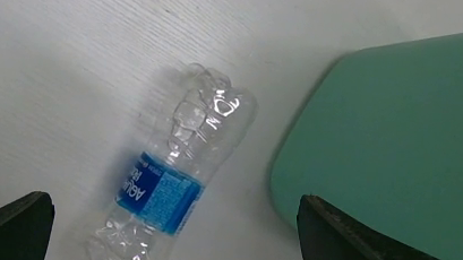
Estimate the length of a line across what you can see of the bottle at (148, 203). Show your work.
Physical size ≈ 5.2 cm
Edge pixels: (121, 187), (182, 224)
Apparent size = √((182 - 121)² + (224 - 187)²) = 71 px
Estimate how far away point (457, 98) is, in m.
0.246
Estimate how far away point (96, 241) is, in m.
0.363
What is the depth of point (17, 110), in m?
0.329
